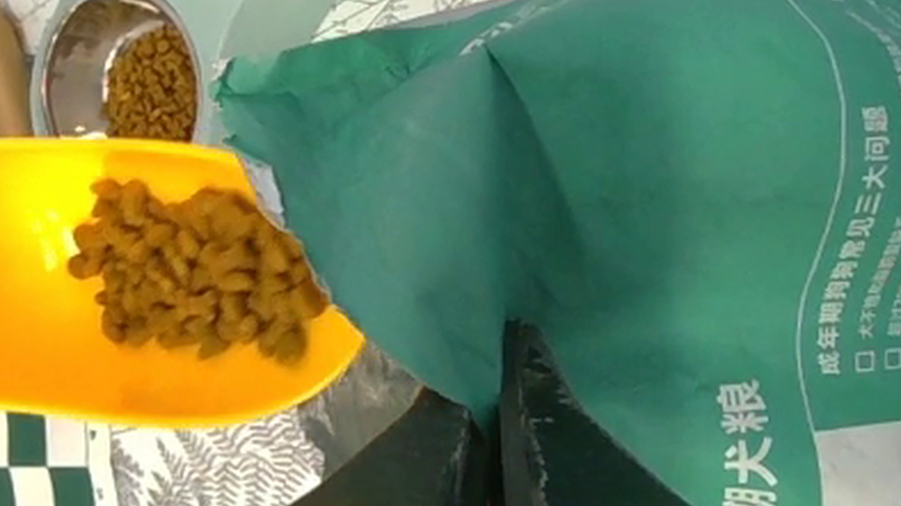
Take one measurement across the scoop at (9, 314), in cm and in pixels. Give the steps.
True size ≈ 5.8 cm
Opposite edges: (9, 140), (9, 408)
Size in the image = 408 - 140 = 268 px
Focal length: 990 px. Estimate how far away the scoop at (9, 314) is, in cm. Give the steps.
Depth = focal length * true size / size in the image = 990 * 5.8 / 268 = 21.4 cm
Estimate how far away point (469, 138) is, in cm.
13.7
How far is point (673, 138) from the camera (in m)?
0.156
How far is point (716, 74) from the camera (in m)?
0.156
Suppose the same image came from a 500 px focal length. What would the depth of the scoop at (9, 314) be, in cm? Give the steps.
Depth = focal length * true size / size in the image = 500 * 5.8 / 268 = 10.8 cm
